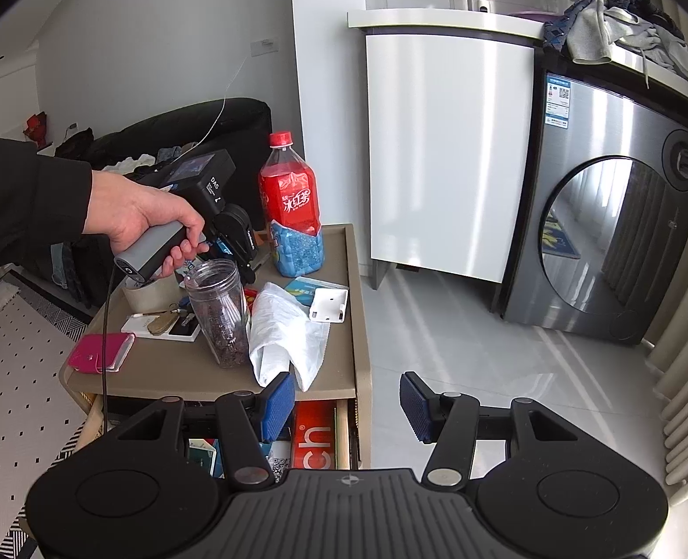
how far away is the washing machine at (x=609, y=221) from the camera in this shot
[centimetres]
68.2 cm

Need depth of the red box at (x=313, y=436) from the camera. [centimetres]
36.2 cm

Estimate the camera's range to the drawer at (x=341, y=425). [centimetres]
34.3 cm

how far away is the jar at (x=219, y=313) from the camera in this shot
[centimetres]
31.7 cm

